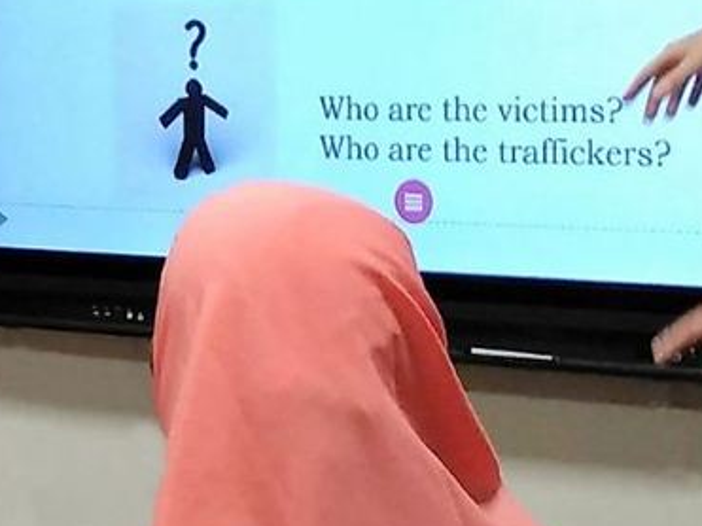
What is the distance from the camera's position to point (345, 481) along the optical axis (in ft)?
3.74

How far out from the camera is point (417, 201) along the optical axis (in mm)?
2520

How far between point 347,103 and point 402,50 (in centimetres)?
11

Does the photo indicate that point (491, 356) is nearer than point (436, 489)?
No

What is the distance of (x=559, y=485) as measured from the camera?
99.7 inches

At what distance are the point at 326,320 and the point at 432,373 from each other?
122 mm

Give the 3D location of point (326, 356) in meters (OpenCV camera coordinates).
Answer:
(-0.02, 0.06, 1.18)

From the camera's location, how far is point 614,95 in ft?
7.80

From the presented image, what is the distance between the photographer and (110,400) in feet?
9.31

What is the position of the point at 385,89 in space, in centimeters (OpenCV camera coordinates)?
(5, -23, 253)

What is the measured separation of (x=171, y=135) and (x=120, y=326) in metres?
0.29

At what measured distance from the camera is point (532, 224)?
245 centimetres

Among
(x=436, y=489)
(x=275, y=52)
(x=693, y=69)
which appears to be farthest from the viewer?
(x=275, y=52)

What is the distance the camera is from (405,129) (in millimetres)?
2519

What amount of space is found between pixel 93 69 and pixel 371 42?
1.53 feet

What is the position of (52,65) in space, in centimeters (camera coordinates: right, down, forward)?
(-45, -30, 277)

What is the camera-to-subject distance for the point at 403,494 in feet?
3.79

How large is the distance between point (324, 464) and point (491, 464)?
0.26 m

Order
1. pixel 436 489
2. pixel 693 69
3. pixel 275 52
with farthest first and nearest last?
pixel 275 52
pixel 693 69
pixel 436 489

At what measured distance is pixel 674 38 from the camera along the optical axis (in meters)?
2.33

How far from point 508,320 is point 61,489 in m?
0.83

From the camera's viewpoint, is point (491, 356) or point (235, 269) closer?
point (235, 269)
